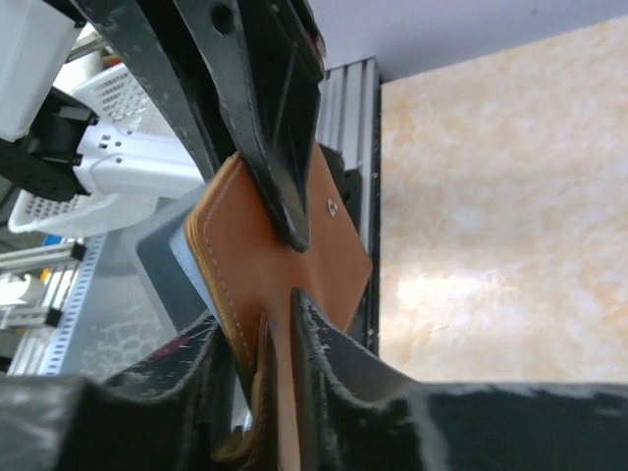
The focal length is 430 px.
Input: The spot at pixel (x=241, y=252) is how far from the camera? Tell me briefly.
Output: It's about 12.8 centimeters away.
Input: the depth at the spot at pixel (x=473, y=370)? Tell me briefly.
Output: Roughly 40.1 centimeters.
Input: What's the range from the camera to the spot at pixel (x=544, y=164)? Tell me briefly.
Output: Around 47.1 centimeters.
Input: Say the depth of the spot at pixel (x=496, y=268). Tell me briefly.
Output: The camera is 43.7 centimeters from the spot at pixel (x=496, y=268).
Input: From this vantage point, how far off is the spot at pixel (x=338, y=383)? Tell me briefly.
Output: It's 7.1 centimeters away.
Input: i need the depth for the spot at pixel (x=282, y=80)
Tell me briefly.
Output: The spot at pixel (x=282, y=80) sits about 16.2 centimeters away.
